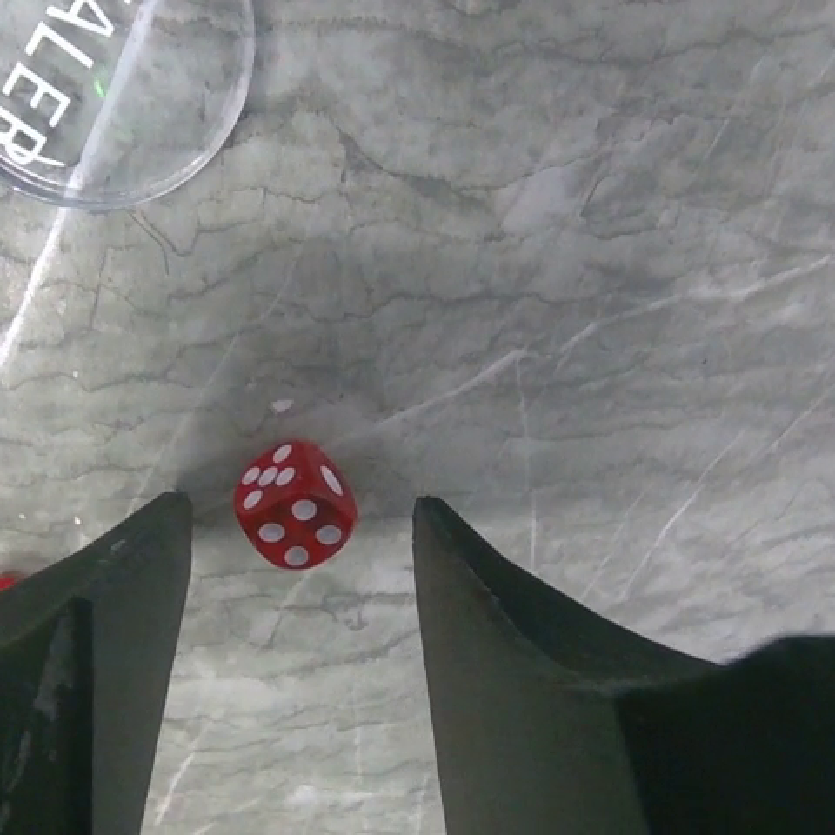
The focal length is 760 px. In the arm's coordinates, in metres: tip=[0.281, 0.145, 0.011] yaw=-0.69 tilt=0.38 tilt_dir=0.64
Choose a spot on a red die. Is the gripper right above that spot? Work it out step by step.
Red die: at (289, 500)
Going straight down, the gripper lands at: (297, 508)
Offset right in the image ≈ -0.002 m
Offset up in the image ≈ 0.007 m
Image right, in the arm's axes = (cos(yaw), sin(yaw)) = (cos(-0.69), sin(-0.69)) = (0.771, -0.637)
Image up, in the arm's axes = (-sin(yaw), cos(yaw)) = (0.637, 0.771)
Move = offset right × image right + offset up × image up = -0.002 × (0.771, -0.637) + 0.007 × (0.637, 0.771) = (0.003, 0.007) m
Target = tip + move = (0.281, 0.145) + (0.003, 0.007) = (0.284, 0.152) m
Length of the move = √(0.003² + 0.007²) = 0.008 m
Lined up (within 0.02 m)? 0.008 < 0.02, so yes
